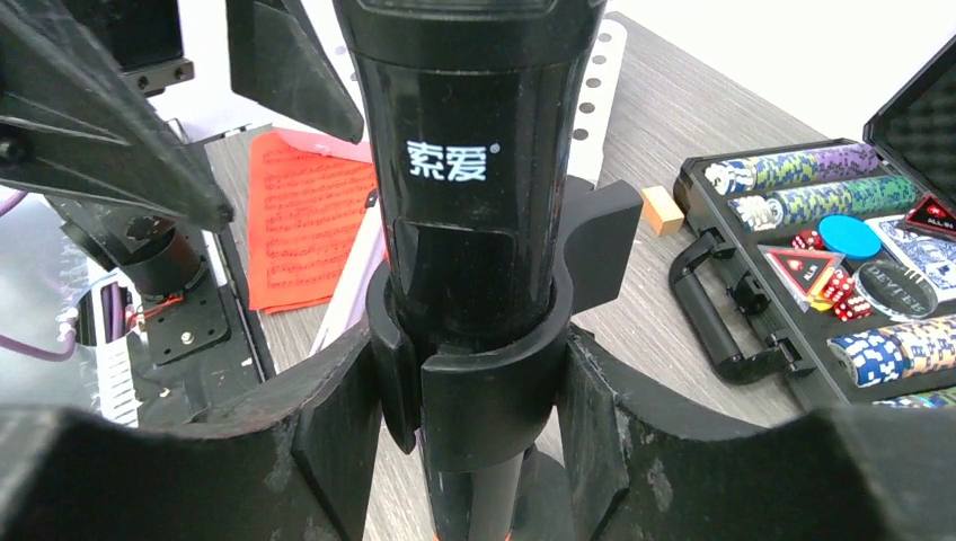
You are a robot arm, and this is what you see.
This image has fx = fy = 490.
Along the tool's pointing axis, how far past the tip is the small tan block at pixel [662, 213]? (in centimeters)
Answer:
That'd be 28.9 cm.
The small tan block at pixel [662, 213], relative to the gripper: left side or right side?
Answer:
Right for the small tan block at pixel [662, 213].
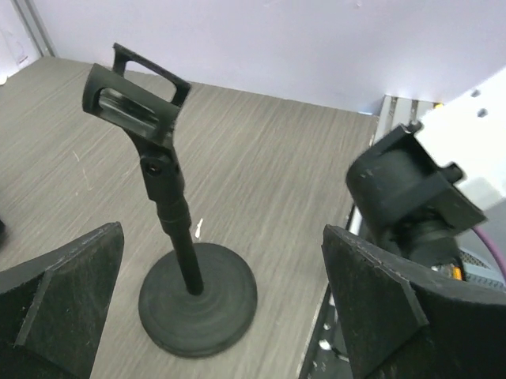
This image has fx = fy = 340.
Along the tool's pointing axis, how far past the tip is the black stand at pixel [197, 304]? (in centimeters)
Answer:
That'd be 4.0 cm.
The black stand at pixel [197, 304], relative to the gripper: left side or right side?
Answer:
Left for the black stand at pixel [197, 304].
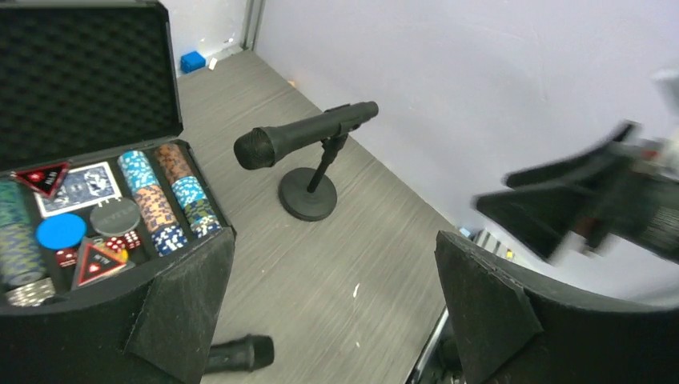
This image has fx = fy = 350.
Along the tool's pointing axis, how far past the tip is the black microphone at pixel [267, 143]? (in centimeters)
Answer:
That'd be 21.3 cm.
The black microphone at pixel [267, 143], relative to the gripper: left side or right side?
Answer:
Left for the black microphone at pixel [267, 143].
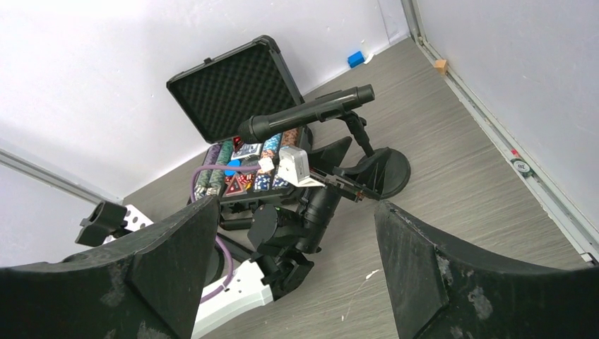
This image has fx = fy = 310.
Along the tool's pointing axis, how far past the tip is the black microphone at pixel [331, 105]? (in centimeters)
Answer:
That'd be 28.6 cm.
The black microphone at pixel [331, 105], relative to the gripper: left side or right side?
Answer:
Right for the black microphone at pixel [331, 105].
